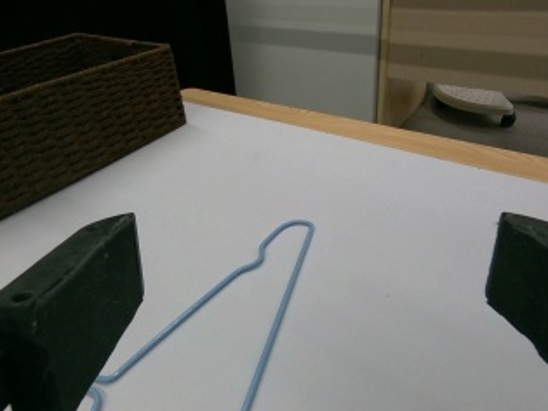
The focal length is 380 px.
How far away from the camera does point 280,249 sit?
0.345 meters

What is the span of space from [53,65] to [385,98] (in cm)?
124.0

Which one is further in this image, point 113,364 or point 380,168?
point 380,168

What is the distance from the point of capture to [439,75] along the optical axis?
136.6cm

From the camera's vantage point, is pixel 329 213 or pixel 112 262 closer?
pixel 112 262

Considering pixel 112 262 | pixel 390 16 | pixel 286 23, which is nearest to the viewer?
pixel 112 262

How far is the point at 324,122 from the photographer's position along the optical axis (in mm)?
581

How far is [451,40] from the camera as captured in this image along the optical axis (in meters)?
1.279

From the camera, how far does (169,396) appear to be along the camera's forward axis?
24.6 centimetres

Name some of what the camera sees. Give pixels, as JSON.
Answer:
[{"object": "hanger", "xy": [287, 296]}]

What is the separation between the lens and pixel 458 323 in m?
0.265

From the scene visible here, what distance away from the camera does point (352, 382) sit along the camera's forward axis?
0.787 feet

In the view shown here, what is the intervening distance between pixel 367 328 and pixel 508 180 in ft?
0.807

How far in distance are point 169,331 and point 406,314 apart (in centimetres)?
17.6

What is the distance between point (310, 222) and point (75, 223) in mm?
254

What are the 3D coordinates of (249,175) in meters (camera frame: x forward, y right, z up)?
(0.456, -0.029, 0.037)

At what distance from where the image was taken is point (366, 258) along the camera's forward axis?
32.5 centimetres

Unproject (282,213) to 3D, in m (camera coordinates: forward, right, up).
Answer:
(0.389, 0.009, -0.008)
